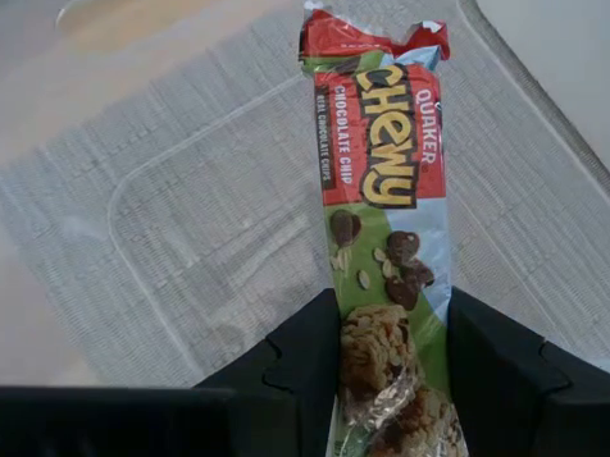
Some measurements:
Judging from the image, how far is the point at x=28, y=65 from the point at x=470, y=247 (meters)? Answer in JSON.
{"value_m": 0.194}
camera to the point at x=241, y=105 distance pls
In meters, please. Answer in JSON.
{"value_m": 0.173}
Depth reading at the point at x=90, y=304 (meters)? Answer in JSON.
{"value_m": 0.156}
Give me the depth of the point at x=42, y=229. In meters, please. Answer in JSON.
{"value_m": 0.162}
How far does the point at x=162, y=223 lie from the point of view of this shot (meters)? Answer in JSON.
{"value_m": 0.162}
Along the viewing direction, how far away is the point at x=510, y=26 (meters)? Answer in JSON.
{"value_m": 0.175}
